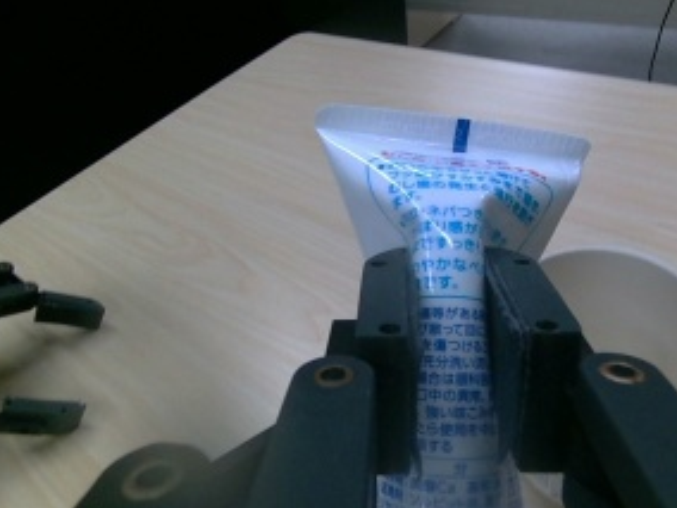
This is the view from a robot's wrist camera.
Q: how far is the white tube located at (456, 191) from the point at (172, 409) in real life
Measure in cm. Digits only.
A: 27
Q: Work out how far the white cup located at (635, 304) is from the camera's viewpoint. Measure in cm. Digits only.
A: 20
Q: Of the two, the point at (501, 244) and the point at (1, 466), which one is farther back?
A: point at (1, 466)
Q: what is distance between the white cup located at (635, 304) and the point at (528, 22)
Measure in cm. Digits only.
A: 185
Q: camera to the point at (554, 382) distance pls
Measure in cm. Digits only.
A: 7
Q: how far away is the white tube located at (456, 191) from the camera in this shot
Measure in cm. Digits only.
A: 11
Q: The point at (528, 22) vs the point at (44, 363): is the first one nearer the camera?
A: No
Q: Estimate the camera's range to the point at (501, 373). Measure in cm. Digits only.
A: 8
